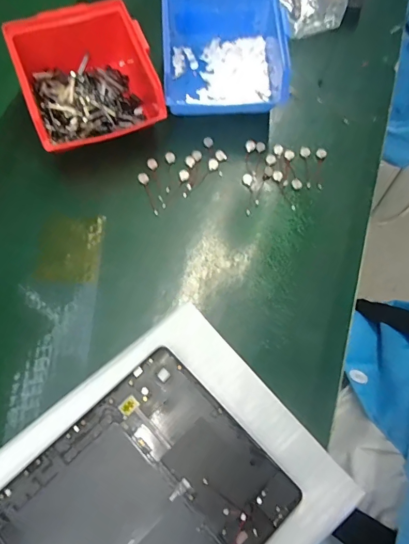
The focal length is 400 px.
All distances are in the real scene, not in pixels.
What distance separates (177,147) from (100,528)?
348mm

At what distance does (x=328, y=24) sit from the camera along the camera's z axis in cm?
48.1

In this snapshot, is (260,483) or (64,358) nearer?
(260,483)

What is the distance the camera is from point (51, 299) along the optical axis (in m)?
0.347

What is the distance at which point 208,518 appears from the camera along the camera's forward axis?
0.286m

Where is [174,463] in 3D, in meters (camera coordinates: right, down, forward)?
(-0.023, 0.147, 0.301)

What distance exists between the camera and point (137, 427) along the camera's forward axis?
0.308 metres

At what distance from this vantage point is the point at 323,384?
0.334 m

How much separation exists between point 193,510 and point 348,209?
0.303m

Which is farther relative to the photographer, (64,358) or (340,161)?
(340,161)

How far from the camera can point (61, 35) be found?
0.411 meters

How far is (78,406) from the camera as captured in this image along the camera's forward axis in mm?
311

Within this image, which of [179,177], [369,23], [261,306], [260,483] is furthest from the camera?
[369,23]

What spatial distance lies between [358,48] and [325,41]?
0.143 ft

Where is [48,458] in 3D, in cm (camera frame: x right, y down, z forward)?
(-11.8, 14.1, 29.4)

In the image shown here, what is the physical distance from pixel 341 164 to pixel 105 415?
33.6cm

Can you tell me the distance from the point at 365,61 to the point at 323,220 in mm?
227

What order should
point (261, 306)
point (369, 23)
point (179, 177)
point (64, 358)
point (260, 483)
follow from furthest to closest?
point (369, 23) → point (179, 177) → point (261, 306) → point (64, 358) → point (260, 483)

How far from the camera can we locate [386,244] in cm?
128.6

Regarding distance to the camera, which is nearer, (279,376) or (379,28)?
(279,376)

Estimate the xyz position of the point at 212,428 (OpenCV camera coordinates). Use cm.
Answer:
(0.6, 12.4, 31.3)

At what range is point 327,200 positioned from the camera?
0.409 metres

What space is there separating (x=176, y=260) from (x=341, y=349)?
16.5 centimetres
